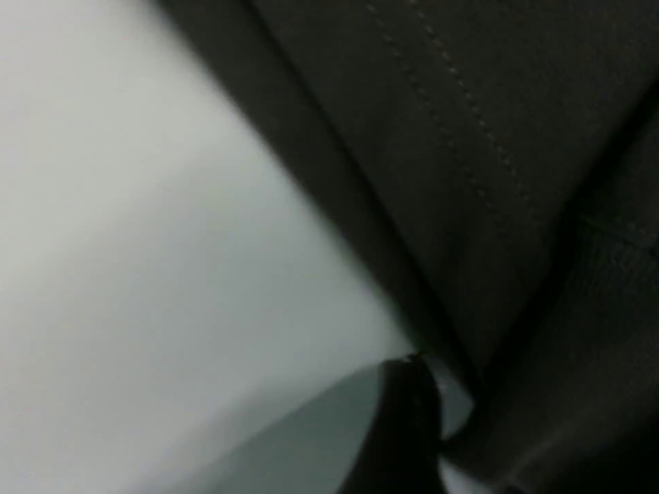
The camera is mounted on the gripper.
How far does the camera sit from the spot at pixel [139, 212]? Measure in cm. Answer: 10.6 cm
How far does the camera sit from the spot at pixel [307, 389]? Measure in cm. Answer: 11.7 cm
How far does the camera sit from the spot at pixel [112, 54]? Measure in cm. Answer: 9.9 cm
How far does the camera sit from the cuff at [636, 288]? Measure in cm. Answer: 11.2 cm
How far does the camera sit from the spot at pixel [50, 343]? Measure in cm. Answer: 11.0 cm
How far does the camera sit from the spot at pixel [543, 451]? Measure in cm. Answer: 11.9 cm
